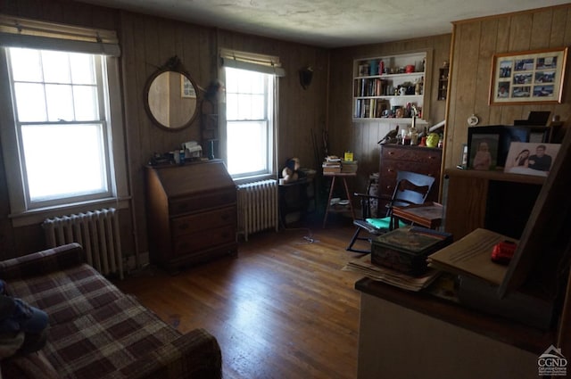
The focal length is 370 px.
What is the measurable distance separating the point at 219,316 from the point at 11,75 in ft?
7.71

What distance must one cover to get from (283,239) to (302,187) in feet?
3.18

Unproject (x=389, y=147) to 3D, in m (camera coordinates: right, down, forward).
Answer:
(1.26, -0.51, 4.55)

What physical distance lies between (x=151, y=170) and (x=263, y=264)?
1.41m

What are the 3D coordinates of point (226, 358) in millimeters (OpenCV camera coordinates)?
(-363, 1038, 2291)

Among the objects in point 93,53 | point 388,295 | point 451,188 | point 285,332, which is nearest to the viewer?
point 388,295

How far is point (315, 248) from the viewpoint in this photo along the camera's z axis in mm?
4184

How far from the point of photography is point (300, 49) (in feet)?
16.2

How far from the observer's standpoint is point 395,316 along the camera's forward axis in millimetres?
962

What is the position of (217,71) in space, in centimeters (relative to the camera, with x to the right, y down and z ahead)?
(-73, -125, 398)

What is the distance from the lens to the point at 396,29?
13.3 feet

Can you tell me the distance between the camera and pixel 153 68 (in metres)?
3.50

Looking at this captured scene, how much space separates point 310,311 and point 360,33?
3.12 metres

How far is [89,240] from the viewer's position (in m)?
3.14

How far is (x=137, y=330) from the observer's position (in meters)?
1.84

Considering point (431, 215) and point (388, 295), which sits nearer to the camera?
point (388, 295)

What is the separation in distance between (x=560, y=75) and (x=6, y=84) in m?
4.43

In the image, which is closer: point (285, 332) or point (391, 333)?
point (391, 333)

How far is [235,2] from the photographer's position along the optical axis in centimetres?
299

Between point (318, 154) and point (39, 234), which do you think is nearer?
point (39, 234)

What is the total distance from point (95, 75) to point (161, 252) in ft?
5.48

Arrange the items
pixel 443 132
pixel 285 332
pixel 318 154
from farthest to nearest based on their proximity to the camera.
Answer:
pixel 318 154 > pixel 443 132 > pixel 285 332

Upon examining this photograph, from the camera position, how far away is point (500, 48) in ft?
11.4
